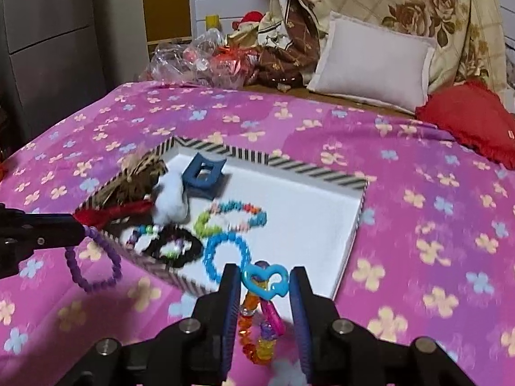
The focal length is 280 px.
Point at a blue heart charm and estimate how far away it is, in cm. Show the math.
Pixel: (252, 271)
Endpoints: (264, 300), (266, 267)
Span in the image = √((266 − 264)² + (300 − 267)²) = 33 px
Actual span ≈ 1.6 cm
Depth = focal length × actual span ÷ span in the image = 280 × 1.6 ÷ 33 = 13.6 cm
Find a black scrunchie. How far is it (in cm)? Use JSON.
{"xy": [170, 232], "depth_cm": 30.4}
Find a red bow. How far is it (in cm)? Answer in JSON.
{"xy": [97, 218], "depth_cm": 27.9}
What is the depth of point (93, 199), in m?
0.329
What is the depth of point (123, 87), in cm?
81.6
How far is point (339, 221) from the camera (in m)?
0.333
